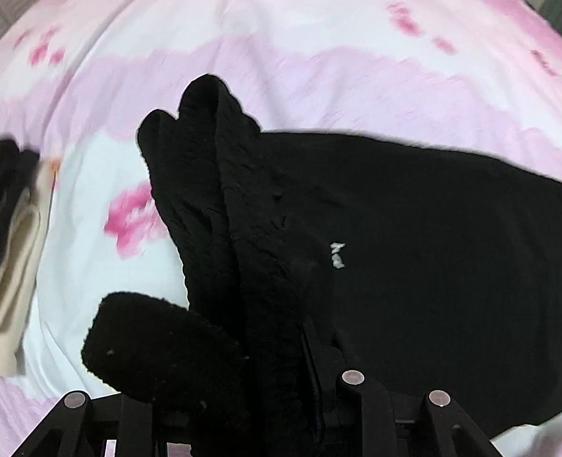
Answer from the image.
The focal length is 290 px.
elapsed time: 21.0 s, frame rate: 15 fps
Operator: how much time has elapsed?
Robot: 21.0 seconds
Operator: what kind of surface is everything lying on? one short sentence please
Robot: it's all on a pale fabric with a pink and lilac pattern.
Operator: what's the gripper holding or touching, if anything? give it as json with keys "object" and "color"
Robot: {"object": "bunched-up cloth", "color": "black"}
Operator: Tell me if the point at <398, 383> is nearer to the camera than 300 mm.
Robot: Yes
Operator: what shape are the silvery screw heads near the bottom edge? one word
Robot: round
